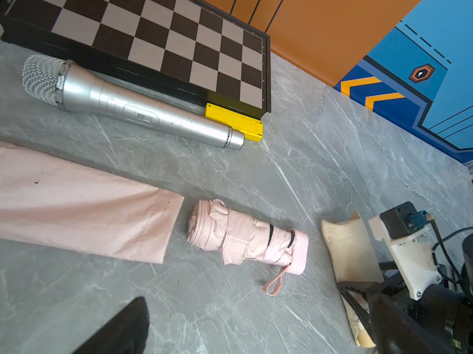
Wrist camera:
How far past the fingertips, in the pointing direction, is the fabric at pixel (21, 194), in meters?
0.109 meters.
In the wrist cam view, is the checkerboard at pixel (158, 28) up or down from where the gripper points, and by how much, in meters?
Up: 0.119 meters.
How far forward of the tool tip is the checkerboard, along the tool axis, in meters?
0.294 meters.
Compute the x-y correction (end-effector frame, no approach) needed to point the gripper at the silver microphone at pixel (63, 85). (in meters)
Left: 0.193 meters, then up: 0.065 meters.
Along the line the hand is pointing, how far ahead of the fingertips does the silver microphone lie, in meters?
0.176 meters.
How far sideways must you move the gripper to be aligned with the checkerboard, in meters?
Left: 0.136 meters.
